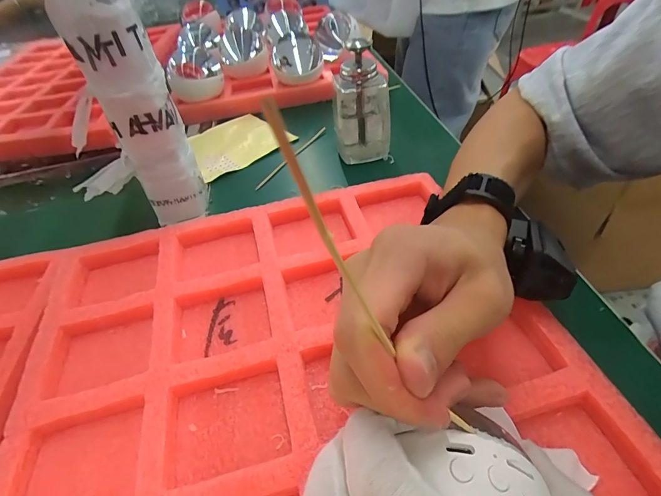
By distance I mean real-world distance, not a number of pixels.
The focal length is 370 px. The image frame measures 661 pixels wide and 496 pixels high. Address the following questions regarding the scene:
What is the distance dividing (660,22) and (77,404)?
44.0cm

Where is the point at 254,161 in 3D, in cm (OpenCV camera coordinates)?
(-9.4, -10.6, 45.2)

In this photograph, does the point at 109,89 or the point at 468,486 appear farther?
the point at 109,89

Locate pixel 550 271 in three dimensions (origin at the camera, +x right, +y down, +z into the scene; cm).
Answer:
(12.8, 1.4, 21.4)

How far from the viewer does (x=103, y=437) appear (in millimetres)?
214

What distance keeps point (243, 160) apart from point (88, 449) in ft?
1.102

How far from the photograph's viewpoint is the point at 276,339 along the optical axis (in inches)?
9.23

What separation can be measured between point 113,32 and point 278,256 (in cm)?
19.5

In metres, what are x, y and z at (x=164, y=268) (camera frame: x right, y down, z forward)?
(-0.129, 0.016, 0.286)

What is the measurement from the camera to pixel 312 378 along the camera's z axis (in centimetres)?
23.0

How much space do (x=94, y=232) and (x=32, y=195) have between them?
91 millimetres

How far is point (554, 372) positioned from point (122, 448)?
24.8 centimetres

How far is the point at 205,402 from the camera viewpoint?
0.738 feet

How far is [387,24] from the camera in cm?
85.7

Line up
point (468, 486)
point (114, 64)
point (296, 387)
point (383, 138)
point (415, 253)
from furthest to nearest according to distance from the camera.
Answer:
point (383, 138) → point (114, 64) → point (296, 387) → point (415, 253) → point (468, 486)

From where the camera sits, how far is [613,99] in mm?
276

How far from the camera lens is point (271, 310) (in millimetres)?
250

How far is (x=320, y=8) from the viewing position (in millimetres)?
900

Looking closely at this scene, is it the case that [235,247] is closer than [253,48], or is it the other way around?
[235,247]

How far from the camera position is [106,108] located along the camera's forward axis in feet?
0.958

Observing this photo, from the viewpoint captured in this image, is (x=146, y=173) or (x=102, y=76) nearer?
(x=102, y=76)

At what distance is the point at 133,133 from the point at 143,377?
0.200 metres

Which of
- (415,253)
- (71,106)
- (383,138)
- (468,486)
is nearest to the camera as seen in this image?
(468,486)
